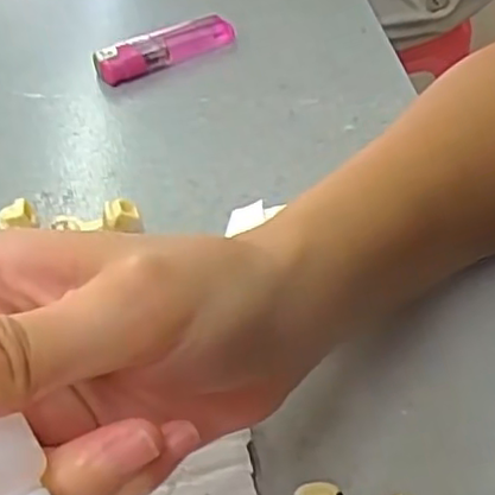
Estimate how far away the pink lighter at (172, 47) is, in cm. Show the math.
Edges: (96, 73), (231, 23)
Physical size ≈ 7.9 cm
Size in the image = √((231 - 96)² + (73 - 23)²) = 144 px
Focal length ≈ 770 px
Depth = focal length · physical size / size in the image = 770 · 7.9 / 144 = 42.2 cm
